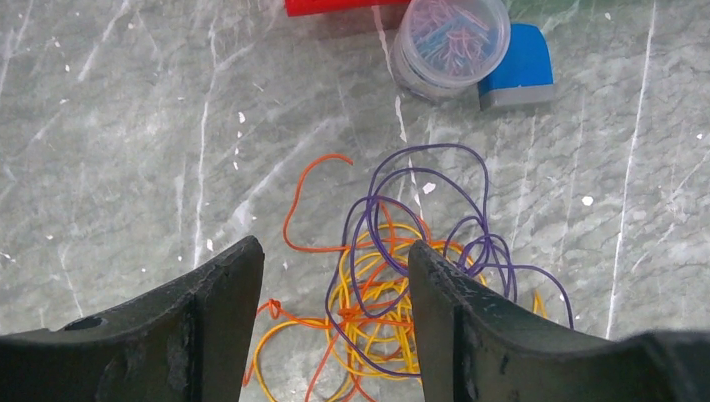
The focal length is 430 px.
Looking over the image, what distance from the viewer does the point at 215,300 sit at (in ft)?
0.32

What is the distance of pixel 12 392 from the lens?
0.04 m

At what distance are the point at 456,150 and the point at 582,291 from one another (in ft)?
0.43

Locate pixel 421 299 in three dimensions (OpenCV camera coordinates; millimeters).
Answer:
(18, 27, 119)

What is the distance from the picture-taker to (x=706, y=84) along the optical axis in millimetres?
308

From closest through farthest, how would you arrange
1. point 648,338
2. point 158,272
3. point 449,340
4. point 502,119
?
point 648,338 < point 449,340 < point 158,272 < point 502,119

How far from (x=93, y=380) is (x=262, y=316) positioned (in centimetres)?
22.8

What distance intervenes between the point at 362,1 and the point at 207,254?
0.18 metres

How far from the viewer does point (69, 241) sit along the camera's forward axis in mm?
262

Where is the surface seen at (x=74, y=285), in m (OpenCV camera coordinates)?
(-0.172, 0.052, 0.262)

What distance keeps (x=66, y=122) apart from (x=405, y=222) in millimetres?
221

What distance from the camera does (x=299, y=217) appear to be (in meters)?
0.28

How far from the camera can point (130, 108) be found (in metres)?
0.27

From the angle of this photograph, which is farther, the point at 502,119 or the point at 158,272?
the point at 502,119

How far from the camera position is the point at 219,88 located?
272mm

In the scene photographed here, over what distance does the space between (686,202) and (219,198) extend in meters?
0.32

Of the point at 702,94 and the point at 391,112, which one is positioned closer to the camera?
the point at 391,112

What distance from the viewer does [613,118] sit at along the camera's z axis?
0.30m

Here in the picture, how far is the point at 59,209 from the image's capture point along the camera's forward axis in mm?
261

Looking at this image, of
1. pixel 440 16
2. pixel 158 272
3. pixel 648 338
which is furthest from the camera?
pixel 158 272

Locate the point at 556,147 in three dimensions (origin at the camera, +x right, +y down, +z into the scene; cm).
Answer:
(13.8, -3.7, 29.5)

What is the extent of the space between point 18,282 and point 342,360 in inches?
8.02

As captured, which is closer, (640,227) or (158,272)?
(158,272)
